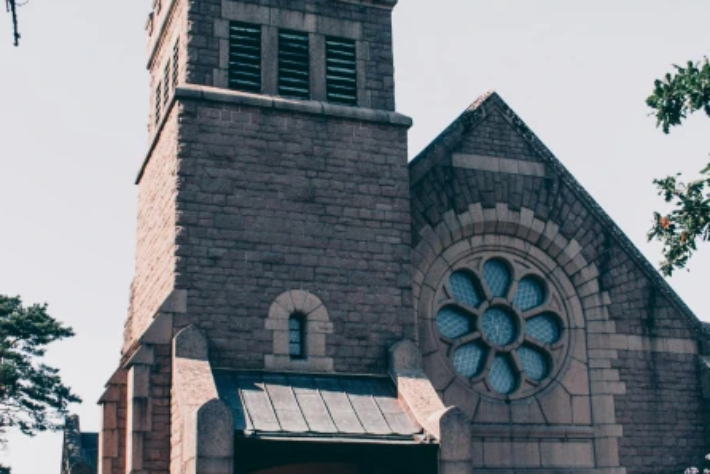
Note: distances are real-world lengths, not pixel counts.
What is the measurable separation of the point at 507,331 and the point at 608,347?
1956mm

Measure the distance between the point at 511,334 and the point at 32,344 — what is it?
2215 cm

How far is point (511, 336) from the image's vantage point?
62.4 feet

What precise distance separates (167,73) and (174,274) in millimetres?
4821

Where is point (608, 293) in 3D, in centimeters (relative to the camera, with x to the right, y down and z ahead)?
(463, 103, 1982)

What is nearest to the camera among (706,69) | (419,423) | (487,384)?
(706,69)

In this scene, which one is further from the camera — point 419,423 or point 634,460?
point 634,460

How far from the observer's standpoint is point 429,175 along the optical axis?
62.7 ft

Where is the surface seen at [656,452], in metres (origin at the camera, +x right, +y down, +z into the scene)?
(5.34, 3.81, 19.07)

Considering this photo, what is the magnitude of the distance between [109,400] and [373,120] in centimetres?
612

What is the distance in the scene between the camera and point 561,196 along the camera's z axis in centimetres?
2009

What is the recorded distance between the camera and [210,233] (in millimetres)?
16360

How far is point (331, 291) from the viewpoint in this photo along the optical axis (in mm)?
16740

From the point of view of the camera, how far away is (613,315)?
19700 mm

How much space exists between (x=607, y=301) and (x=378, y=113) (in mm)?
5549

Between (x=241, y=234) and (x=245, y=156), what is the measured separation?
1286 mm

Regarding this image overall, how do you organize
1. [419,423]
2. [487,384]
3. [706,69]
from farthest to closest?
[487,384] → [419,423] → [706,69]

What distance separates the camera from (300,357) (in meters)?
16.4

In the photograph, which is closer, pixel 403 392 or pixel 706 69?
pixel 706 69

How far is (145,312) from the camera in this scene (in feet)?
60.8

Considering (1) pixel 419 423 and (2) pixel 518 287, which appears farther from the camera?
(2) pixel 518 287

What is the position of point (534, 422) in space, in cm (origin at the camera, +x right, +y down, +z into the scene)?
(305, 316, 1845)

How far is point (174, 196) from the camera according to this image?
16434 mm
